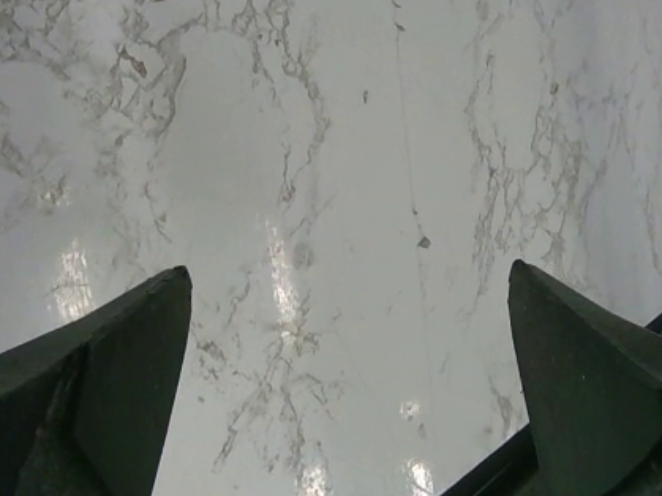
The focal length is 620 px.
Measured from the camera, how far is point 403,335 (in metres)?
0.34

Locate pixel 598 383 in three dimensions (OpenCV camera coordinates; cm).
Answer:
(4.1, 2.1, 9.6)

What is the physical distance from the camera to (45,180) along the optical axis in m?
0.21

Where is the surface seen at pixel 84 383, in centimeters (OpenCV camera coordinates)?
(-3.6, 2.0, 9.3)

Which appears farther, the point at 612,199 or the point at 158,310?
the point at 612,199

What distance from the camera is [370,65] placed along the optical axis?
30.4 centimetres

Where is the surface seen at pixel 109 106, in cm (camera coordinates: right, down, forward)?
(-7.9, -5.1, 22.2)

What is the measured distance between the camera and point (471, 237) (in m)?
0.37

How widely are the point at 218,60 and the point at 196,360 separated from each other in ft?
0.40

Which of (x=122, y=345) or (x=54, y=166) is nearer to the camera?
(x=122, y=345)

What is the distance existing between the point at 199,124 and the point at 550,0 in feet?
0.95

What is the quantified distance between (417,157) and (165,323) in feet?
0.75

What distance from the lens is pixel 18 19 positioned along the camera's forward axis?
7.83 inches

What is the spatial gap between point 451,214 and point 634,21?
0.29m

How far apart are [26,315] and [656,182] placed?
0.54 m

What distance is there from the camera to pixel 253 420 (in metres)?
0.28

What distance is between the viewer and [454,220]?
0.36m

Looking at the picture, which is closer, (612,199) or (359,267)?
(359,267)

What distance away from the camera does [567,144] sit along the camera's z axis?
1.454 ft

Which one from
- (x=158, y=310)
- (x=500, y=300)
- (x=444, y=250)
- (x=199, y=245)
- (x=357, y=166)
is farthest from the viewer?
(x=500, y=300)

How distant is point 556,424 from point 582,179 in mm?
385

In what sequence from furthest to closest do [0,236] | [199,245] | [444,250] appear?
[444,250] → [199,245] → [0,236]

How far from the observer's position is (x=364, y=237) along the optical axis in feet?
1.02
